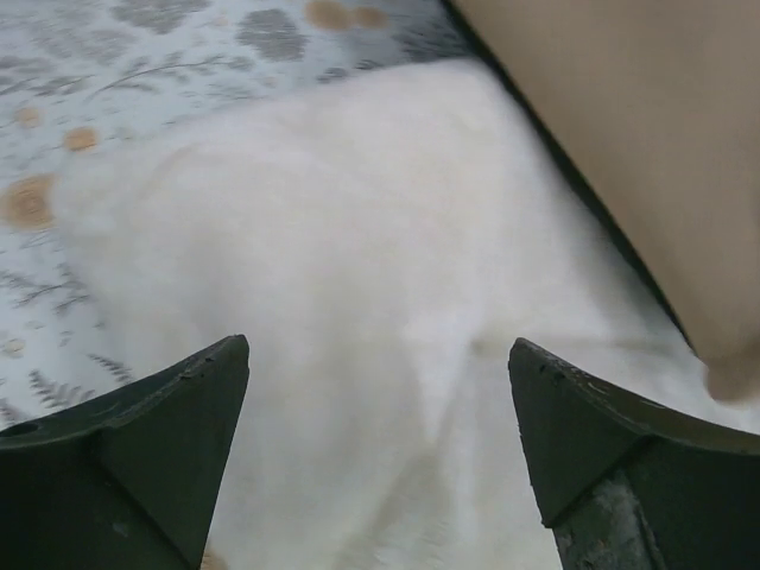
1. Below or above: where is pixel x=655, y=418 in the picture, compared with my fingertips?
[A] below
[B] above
[A]
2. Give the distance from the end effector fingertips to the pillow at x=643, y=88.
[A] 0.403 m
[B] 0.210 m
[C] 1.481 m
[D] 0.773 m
[B]
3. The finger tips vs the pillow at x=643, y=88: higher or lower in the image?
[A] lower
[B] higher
[A]
